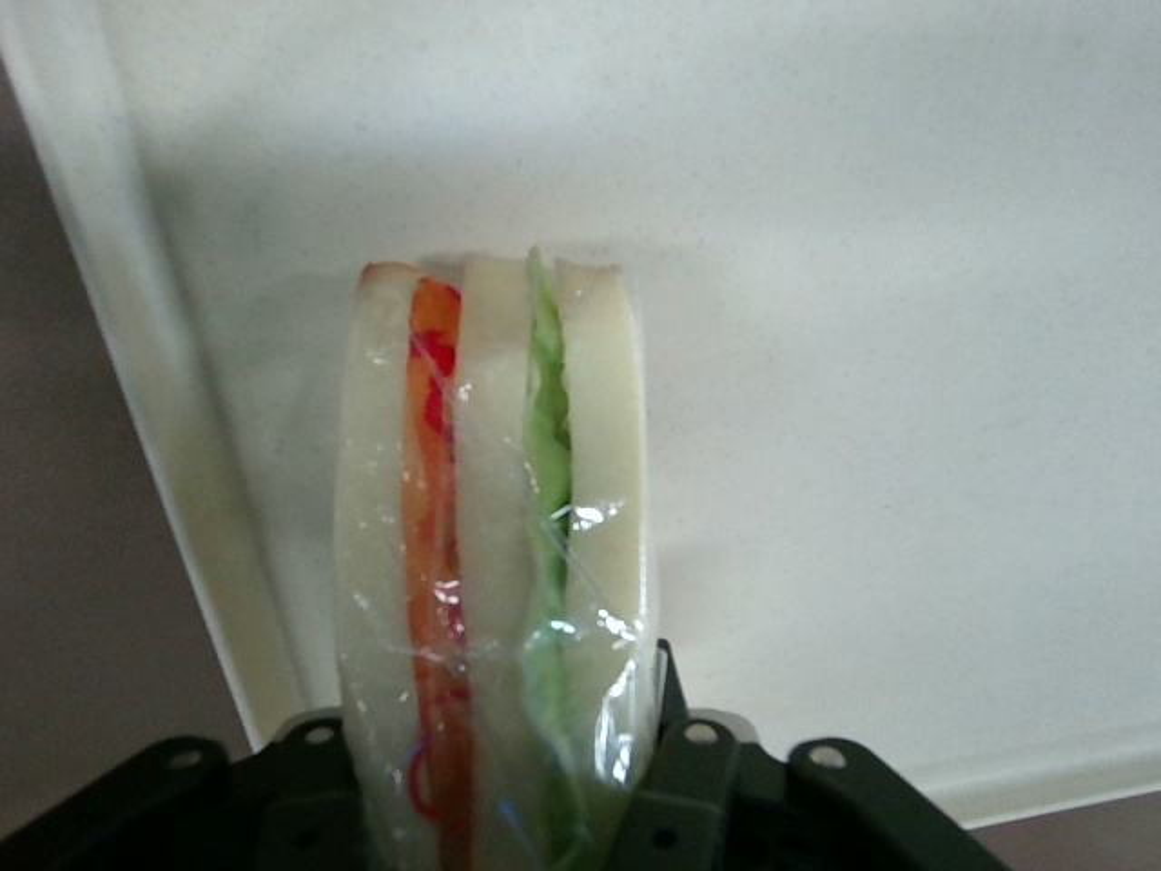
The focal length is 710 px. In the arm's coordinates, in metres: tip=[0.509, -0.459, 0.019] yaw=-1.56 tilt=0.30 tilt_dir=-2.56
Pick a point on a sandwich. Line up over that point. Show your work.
Sandwich: pixel (492, 543)
Where the gripper would land: (526, 623)
Offset right in the image ≈ -0.008 m
Offset up in the image ≈ 0.060 m
Image right, in the arm's axes = (cos(yaw), sin(yaw)) = (cos(-1.56), sin(-1.56)) = (0.011, -1.000)
Image up, in the arm's axes = (-sin(yaw), cos(yaw)) = (1.000, 0.011)
Move = offset right * image right + offset up * image up = -0.008 * (0.011, -1.000) + 0.060 * (1.000, 0.011) = (0.060, 0.009) m
New position = tip + move = (0.509, -0.459) + (0.060, 0.009) = (0.569, -0.450) m
Distance to move = sqrt(0.060^2 + 0.009^2) = 0.061 m
Lined up to begin with (within 0.02 m)? 0.061 >= 0.02, so no
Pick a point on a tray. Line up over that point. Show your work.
Tray: pixel (871, 274)
Where the gripper would land: (526, 623)
Offset right in the image ≈ 0.079 m
Offset up in the image ≈ 0.086 m
Image right, in the arm's axes = (cos(yaw), sin(yaw)) = (cos(-1.56), sin(-1.56)) = (0.011, -1.000)
Image up, in the arm's axes = (-sin(yaw), cos(yaw)) = (1.000, 0.011)
Move = offset right * image right + offset up * image up = 0.079 * (0.011, -1.000) + 0.086 * (1.000, 0.011) = (0.087, -0.078) m
New position = tip + move = (0.509, -0.459) + (0.087, -0.078) = (0.596, -0.537) m
Distance to move = sqrt(0.087^2 + (-0.078)^2) = 0.117 m
Lined up to begin with (within 0.02 m)? 0.117 >= 0.02, so no
